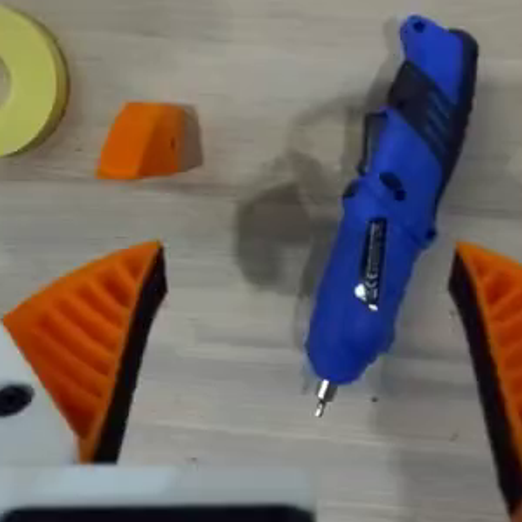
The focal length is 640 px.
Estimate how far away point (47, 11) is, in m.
0.377
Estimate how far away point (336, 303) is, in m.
0.347
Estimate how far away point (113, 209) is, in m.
0.389
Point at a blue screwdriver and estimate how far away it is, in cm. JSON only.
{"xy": [402, 213], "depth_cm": 33.9}
